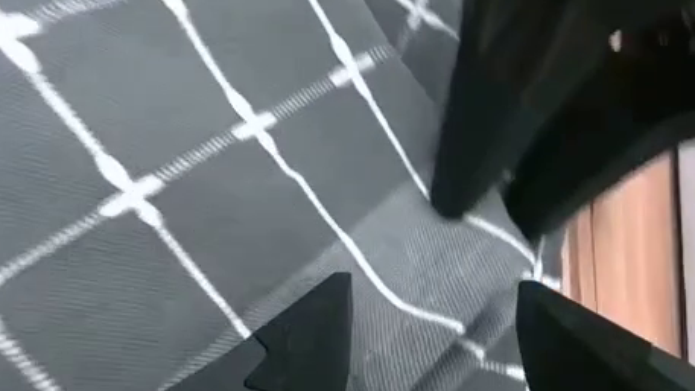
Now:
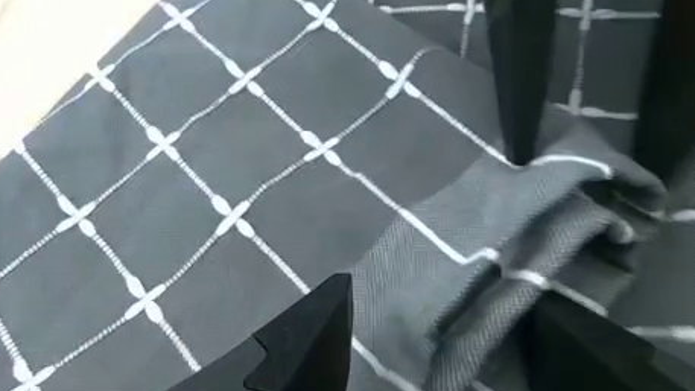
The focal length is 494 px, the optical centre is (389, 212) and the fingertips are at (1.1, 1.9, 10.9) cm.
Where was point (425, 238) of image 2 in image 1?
[365, 273]
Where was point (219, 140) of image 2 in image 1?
[107, 59]
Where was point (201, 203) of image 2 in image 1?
[74, 155]
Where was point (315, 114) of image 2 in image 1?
[247, 70]
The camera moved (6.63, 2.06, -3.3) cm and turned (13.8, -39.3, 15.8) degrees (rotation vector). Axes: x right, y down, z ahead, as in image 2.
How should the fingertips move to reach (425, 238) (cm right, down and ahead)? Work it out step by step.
Match in image 1: (365, 273)
Lens distortion: small
With the camera's turn undone = (365, 273) rotated by (-13.8, 39.3, -15.8) degrees = (814, 385)
Parallax in x = 814 - 425 = 389 px
Pixels from centre = 814 - 389 = 425 px
Depth = (focal length * move right - pixels from centre * move ahead) / parallax = (494 * 6.63 - 425 * (-3.3)) / 389 = (3275.22 - (-1402.5)) / 389 = 4677.72 / 389 = 12.0 cm
Right of the camera = (x - centre x) * depth / focal length = (425 - 389) * 12.0 / 494 = 0.9 cm
Down from the camera = (y - centre y) * depth / focal length = (238 - 212) * 12.0 / 494 = 0.6 cm
From the fingertips = (right, down, depth) - fingertips = (0.9, 0.6, 12.0) - (1.1, 1.9, 10.9) = (-0.2, -1.3, 1.1) cm
Between the fingers? maybe
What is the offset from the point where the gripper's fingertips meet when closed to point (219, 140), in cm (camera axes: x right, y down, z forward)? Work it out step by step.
Match in image 1: (107, 59)
Lens distortion: small
With the camera's turn undone = (107, 59) rotated by (-13.8, 39.3, -15.8) degrees = (462, 222)
Parallax in x = 462 - 219 = 243 px
Pixels from centre = 462 - 389 = 73 px
Depth = (focal length * move right - pixels from centre * move ahead) / parallax = (494 * 6.63 - 73 * (-3.3)) / 243 = (3275.22 - (-240.9)) / 243 = 3516.12 / 243 = 14.5 cm
Right of the camera = (x - centre x) * depth / focal length = (219 - 389) * 14.5 / 494 = -5.0 cm
Down from the camera = (y - centre y) * depth / focal length = (140 - 212) * 14.5 / 494 = -2.1 cm
From the fingertips = (right, down, depth) - fingertips = (-5.0, -2.1, 14.5) - (1.1, 1.9, 10.9) = (-6.1, -4.0, 3.6) cm
Between the fingers? no
